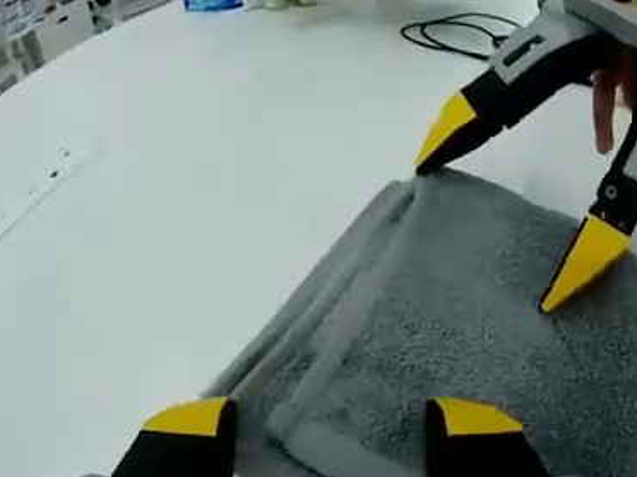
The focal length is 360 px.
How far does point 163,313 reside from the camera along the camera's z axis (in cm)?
18.8

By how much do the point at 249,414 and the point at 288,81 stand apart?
33.4 cm

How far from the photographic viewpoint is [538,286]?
14.8 cm

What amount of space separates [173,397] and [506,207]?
0.197 m

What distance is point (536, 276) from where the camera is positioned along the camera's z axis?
0.493ft

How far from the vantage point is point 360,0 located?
1.697 feet

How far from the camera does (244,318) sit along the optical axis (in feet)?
0.604

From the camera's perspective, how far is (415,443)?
0.348 ft

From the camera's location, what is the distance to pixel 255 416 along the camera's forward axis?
0.121 metres

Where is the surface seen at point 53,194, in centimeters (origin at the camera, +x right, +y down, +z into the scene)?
(-24.5, -4.1, 26.9)

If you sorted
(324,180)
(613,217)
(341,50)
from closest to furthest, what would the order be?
(613,217), (324,180), (341,50)

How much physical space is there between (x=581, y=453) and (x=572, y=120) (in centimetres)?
35.1

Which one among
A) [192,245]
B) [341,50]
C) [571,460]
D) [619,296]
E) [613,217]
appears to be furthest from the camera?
[341,50]

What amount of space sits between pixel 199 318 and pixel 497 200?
17.3 cm

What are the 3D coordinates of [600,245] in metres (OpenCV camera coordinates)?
(0.119, 0.003, 0.121)

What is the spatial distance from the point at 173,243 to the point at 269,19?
500mm

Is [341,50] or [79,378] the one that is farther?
[341,50]

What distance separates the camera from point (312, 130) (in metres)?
0.293

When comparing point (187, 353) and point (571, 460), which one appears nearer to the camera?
point (571, 460)

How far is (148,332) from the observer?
0.180 m

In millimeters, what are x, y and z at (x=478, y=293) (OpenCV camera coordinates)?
(71, 24, 149)

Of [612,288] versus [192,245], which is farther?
[192,245]

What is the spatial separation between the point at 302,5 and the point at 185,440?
0.714 m
